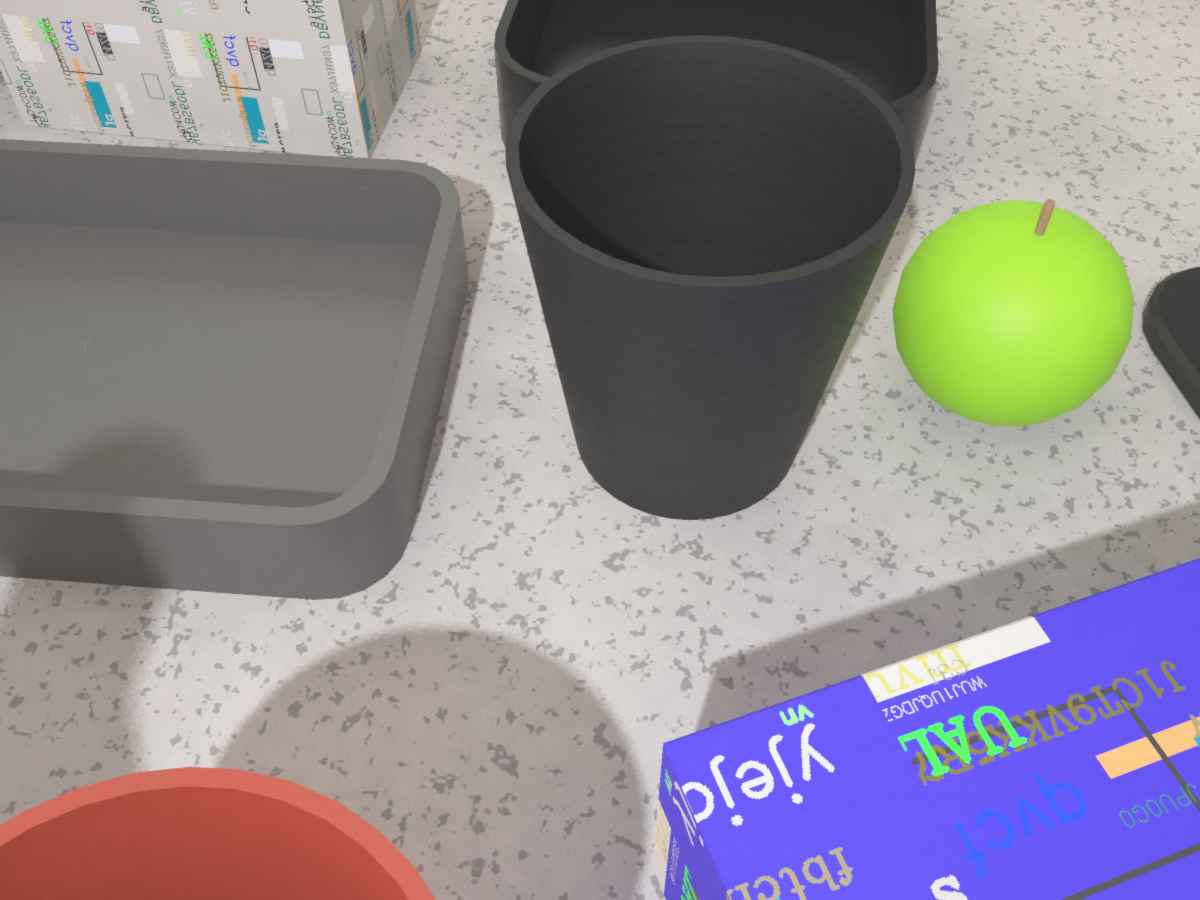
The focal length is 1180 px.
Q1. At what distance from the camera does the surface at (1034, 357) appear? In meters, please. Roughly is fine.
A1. Approximately 0.30 m.

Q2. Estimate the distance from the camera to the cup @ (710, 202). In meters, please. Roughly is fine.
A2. Approximately 0.32 m.

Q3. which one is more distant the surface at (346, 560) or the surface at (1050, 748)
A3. The surface at (346, 560).

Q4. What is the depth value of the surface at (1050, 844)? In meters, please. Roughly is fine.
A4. Approximately 0.20 m.

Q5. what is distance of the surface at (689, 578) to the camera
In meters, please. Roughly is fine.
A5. Approximately 0.31 m.

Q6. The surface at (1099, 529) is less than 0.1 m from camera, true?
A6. No.

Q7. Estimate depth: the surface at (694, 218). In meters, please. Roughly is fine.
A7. Approximately 0.33 m.

